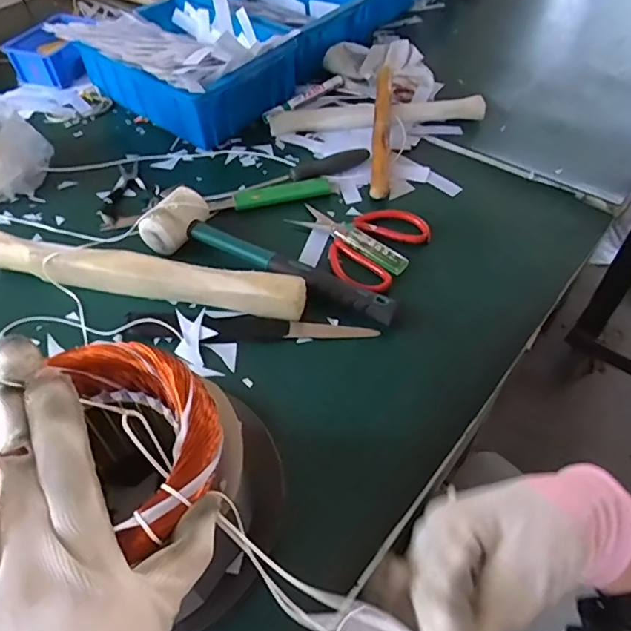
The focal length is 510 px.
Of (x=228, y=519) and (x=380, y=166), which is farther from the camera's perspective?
(x=380, y=166)

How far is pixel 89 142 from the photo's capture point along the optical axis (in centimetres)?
69.6

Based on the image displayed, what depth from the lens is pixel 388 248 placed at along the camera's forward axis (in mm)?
543

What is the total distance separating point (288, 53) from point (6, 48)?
0.43 meters

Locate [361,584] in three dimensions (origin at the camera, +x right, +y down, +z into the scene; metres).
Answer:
(0.022, 0.126, 0.241)

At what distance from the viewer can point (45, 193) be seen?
0.63 meters

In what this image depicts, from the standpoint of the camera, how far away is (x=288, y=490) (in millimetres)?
400

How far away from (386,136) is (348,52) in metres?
0.20

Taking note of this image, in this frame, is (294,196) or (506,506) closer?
(506,506)

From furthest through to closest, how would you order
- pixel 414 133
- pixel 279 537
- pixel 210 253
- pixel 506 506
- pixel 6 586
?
pixel 414 133, pixel 210 253, pixel 279 537, pixel 506 506, pixel 6 586

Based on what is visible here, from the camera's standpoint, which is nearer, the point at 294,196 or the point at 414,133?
the point at 294,196

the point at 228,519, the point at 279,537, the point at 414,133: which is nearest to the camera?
the point at 228,519

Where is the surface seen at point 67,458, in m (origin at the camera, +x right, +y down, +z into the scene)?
(-0.095, 0.055, 0.196)

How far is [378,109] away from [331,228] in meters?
0.21

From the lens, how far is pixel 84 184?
63.7 cm

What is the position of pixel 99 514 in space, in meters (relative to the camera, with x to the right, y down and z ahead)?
(-0.086, 0.079, 0.205)

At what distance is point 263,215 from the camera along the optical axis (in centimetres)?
59.9

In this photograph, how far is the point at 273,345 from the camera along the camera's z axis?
0.48m

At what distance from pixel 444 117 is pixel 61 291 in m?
0.53

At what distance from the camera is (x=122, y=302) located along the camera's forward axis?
20.20 inches

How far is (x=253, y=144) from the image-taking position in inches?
27.48

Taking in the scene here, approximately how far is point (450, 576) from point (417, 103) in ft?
2.12

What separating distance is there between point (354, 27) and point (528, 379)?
0.93 metres
